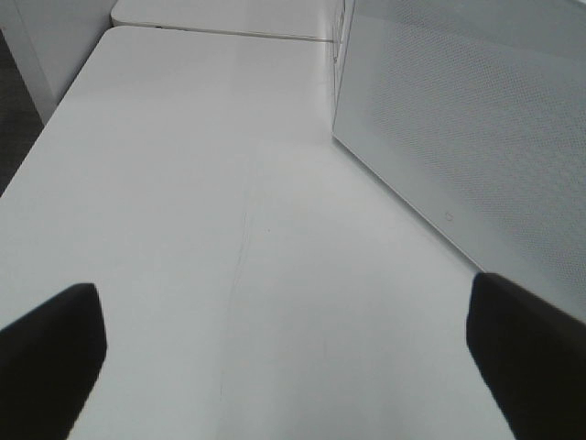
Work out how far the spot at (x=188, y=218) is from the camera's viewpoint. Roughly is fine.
48 cm
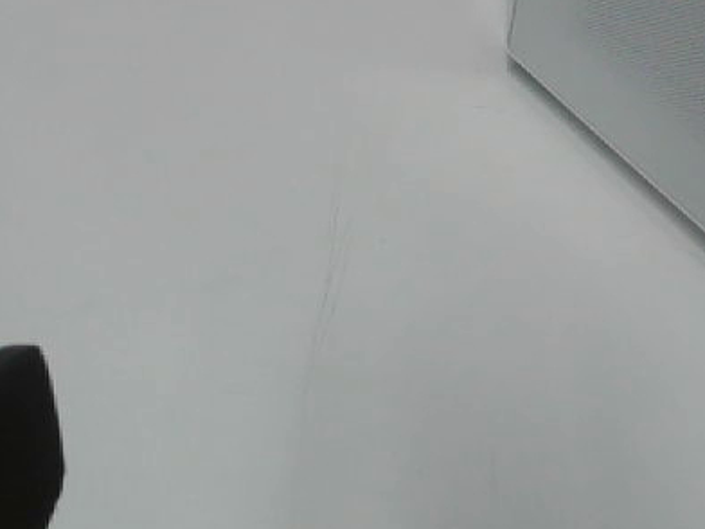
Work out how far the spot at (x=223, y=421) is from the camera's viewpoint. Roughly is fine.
41 cm
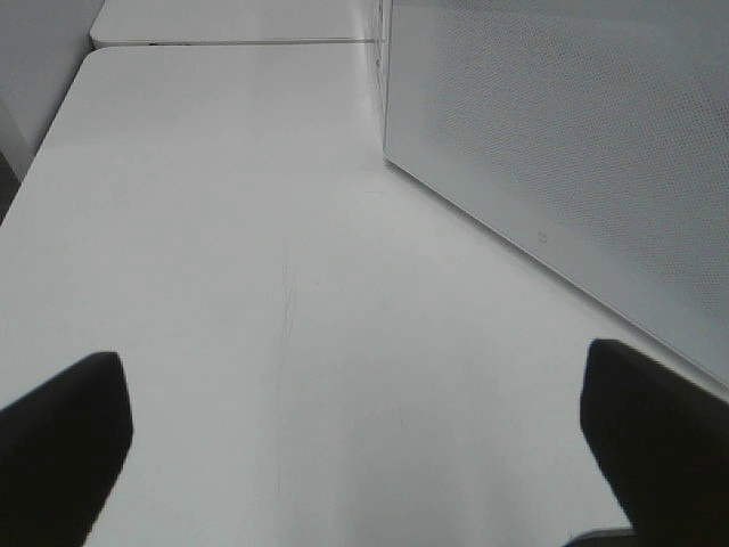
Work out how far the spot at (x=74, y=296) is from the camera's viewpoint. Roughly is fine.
46 cm
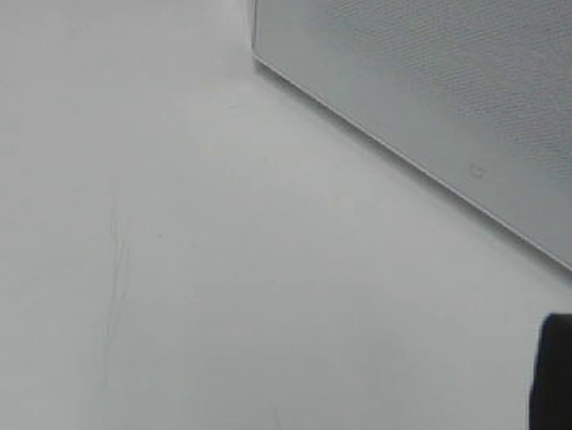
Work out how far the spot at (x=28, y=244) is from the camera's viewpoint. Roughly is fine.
45 cm
